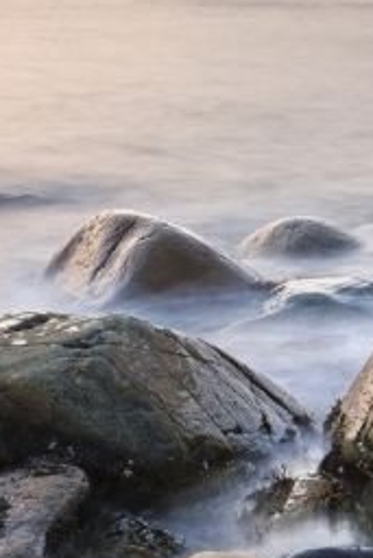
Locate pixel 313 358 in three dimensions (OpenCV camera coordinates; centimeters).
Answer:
(95, 60, 1126)

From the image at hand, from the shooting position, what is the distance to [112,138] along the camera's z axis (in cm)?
2735

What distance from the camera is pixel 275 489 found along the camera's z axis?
8.49m

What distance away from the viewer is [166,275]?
12.9m

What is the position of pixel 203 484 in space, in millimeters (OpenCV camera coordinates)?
(97, 1167, 8450)

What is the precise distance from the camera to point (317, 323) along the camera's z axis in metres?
12.1

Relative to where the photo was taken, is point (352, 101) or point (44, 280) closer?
point (44, 280)

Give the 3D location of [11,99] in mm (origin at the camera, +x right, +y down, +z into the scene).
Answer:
(-3904, -4019, 34398)

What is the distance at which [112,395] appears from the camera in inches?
331

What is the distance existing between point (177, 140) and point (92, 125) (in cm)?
288

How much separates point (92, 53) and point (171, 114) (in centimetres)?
1650

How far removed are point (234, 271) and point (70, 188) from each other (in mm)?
8968

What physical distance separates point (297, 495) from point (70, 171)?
15565 mm

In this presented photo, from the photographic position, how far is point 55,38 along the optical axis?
53594mm

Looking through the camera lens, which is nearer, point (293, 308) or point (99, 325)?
point (99, 325)

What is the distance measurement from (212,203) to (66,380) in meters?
12.0

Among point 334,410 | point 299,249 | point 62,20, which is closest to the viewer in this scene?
point 334,410

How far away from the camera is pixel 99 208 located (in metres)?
20.5

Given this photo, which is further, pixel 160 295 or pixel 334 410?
pixel 160 295

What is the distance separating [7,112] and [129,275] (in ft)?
63.3

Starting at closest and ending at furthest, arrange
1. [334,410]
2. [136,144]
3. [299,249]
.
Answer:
[334,410] → [299,249] → [136,144]

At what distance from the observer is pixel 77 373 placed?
27.8ft

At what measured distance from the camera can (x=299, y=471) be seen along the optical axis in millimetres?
8781
